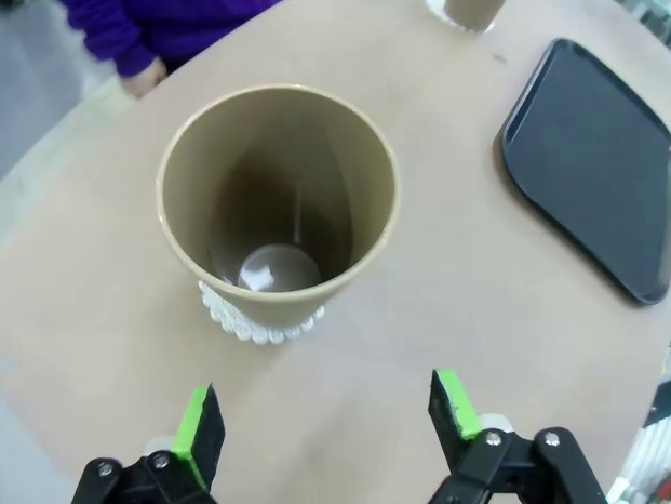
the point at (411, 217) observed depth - 311 mm.
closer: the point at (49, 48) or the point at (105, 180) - The point at (105, 180).
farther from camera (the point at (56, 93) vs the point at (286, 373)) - The point at (56, 93).
